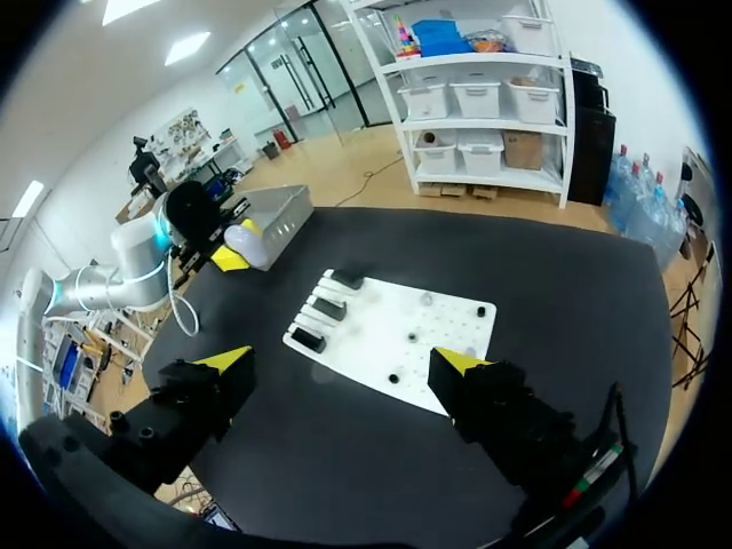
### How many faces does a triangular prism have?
Five faces

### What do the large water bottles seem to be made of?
They seem to be made of clear bluish plastic.

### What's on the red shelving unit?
The shelving unit is actually white, and it holds storage bins and a few other items.

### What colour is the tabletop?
Dark grey or black

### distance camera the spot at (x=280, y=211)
1.7 feet

